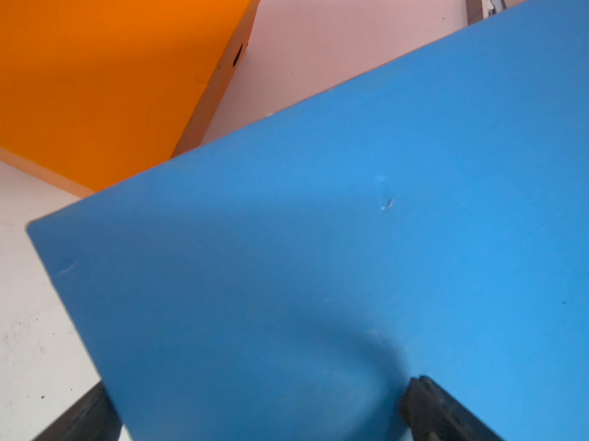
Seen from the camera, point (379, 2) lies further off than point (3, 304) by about 23.0 cm.
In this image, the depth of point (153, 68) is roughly 20.2 cm.
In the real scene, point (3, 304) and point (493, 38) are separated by 38.9 cm, point to point.
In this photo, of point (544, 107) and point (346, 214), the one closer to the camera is point (346, 214).
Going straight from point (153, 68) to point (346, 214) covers 18.7 cm.
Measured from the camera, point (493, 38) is 13.7 cm away.
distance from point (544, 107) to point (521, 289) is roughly 7.7 cm
